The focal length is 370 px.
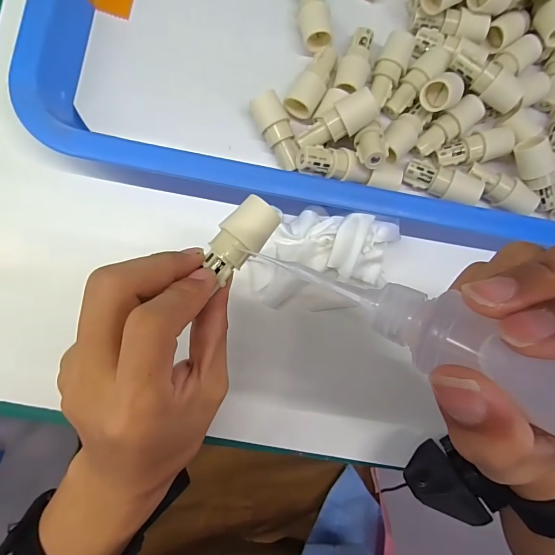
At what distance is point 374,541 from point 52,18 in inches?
21.83

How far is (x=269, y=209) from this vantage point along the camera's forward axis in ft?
0.587

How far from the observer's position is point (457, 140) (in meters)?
0.274

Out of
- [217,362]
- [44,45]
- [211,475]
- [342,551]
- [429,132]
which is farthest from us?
[211,475]

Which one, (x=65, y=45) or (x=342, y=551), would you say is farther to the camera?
(x=342, y=551)

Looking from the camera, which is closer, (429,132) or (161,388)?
(161,388)

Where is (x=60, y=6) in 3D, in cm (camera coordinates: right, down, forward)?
(-13.9, -17.4, 24.0)

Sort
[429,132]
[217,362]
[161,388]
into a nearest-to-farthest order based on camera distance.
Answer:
[161,388], [217,362], [429,132]

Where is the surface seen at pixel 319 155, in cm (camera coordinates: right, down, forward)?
(2.8, -8.0, 24.6)

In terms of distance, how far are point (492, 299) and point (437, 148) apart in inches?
7.74

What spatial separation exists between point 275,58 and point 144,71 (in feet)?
0.312

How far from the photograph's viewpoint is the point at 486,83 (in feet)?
0.842

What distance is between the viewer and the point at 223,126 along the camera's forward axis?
27.2 cm

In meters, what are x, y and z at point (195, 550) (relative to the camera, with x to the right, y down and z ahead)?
(-0.082, 0.271, 0.371)

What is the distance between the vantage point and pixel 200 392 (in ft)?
0.563

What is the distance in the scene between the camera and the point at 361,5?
0.288m

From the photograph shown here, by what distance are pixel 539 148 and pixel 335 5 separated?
0.607ft

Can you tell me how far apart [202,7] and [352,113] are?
15.0 cm

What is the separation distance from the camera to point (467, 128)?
0.893 feet

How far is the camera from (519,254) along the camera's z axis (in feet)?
0.411

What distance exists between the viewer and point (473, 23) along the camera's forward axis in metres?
0.271

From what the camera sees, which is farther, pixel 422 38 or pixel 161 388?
pixel 422 38

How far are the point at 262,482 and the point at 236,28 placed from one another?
45.1 centimetres
